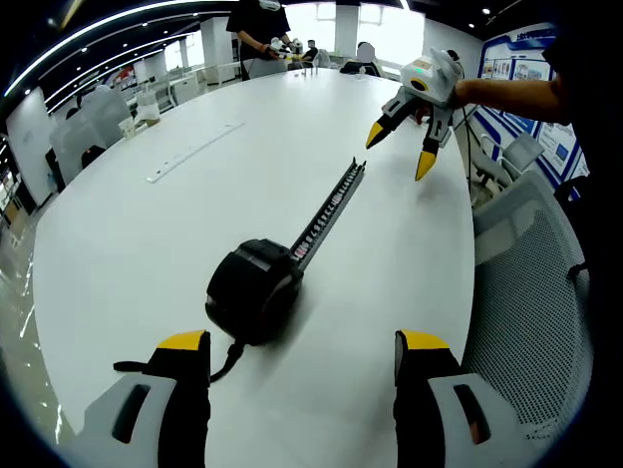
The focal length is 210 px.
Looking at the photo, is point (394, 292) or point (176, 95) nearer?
point (394, 292)

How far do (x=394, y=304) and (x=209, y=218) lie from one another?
0.871ft

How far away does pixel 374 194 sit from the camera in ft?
1.054

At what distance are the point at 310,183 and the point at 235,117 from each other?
417 mm

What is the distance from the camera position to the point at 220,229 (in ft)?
0.870

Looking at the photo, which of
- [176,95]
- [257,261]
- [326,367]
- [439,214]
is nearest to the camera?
[257,261]

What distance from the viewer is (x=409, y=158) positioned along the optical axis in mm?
413

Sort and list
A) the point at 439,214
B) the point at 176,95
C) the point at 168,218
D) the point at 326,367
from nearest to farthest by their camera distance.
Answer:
the point at 326,367, the point at 168,218, the point at 439,214, the point at 176,95

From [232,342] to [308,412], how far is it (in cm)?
9.9

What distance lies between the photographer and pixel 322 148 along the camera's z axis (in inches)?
16.19

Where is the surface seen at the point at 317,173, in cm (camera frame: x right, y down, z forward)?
(1.0, -10.4, 35.0)

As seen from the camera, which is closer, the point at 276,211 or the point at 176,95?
the point at 276,211

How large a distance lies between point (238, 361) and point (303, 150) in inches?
14.90

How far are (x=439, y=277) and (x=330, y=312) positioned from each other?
0.148 metres

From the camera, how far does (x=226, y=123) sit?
51.6 cm

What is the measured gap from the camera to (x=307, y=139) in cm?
43.7

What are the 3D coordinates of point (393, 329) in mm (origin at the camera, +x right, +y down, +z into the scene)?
(85, 99, 191)

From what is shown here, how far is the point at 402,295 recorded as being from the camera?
0.706 ft

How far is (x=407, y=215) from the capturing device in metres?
0.296

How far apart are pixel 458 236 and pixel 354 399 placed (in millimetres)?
272

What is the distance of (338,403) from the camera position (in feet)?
0.475

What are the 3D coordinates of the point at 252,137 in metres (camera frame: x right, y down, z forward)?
(-0.137, -0.227, 0.443)

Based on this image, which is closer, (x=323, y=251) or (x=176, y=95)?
(x=323, y=251)
